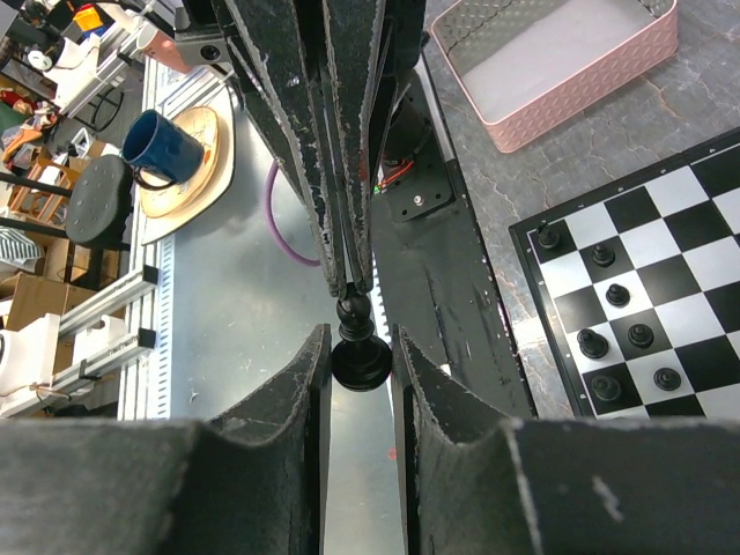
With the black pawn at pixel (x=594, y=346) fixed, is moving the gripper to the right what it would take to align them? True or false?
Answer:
True.
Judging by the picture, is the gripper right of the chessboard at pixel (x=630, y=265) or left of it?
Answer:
left
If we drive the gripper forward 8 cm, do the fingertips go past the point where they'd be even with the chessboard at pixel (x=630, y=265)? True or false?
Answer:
False.
